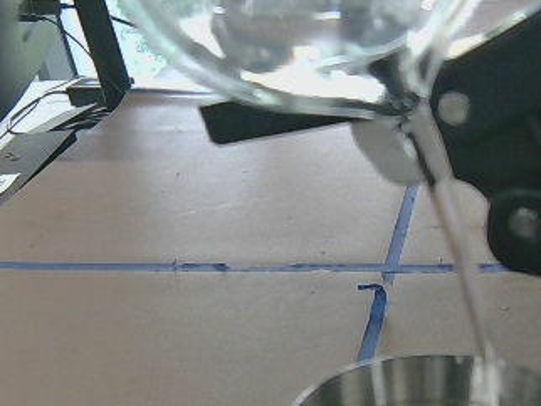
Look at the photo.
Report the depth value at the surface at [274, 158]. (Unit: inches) roughly 31.4 in
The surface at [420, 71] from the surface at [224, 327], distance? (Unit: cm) roughly 45.3 cm
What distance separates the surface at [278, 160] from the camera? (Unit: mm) roughly 791 mm
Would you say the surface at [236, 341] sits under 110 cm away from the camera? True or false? true
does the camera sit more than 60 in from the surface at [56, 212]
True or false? false
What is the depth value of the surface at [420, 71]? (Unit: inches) roughly 4.4 in
